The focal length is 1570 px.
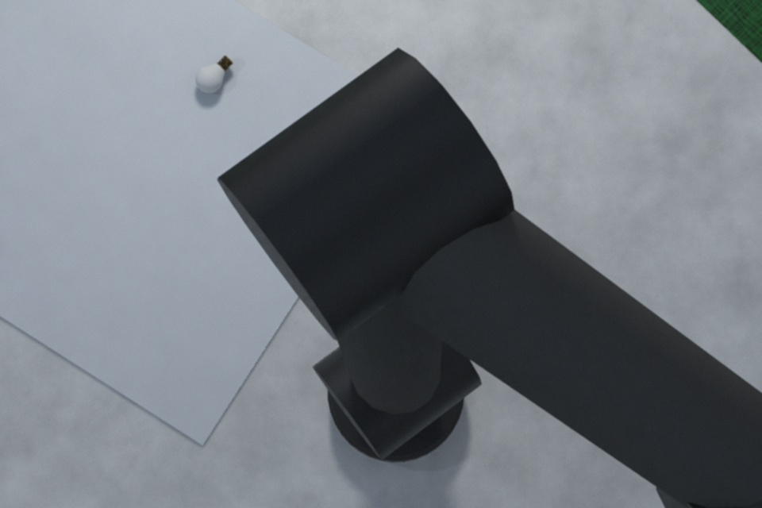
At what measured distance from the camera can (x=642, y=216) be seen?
4.751 ft

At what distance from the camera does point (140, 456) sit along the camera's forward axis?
4.624 feet

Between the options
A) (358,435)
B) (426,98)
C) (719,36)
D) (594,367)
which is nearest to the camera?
(426,98)

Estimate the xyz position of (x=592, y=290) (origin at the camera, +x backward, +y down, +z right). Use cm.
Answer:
(-73.4, 1.7, 9.9)

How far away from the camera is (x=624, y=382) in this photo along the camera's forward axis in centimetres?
73.9

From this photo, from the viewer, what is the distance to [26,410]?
1417mm

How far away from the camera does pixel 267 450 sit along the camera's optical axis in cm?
141.0

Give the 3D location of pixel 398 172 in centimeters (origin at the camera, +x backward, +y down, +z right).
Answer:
(-67.1, -3.5, 0.8)

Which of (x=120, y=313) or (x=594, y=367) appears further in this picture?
(x=120, y=313)

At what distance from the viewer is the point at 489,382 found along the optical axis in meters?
1.421

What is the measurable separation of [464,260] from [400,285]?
0.101 feet

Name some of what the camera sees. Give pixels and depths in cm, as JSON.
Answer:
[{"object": "bulb", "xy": [213, 75], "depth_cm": 144.6}]

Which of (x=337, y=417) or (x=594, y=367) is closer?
(x=594, y=367)

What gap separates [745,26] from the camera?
2414 mm

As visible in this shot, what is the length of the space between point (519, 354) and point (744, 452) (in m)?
0.133

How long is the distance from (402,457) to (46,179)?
16.50 inches

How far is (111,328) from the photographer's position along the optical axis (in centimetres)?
142.8

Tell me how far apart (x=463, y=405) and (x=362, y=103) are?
73.3 centimetres
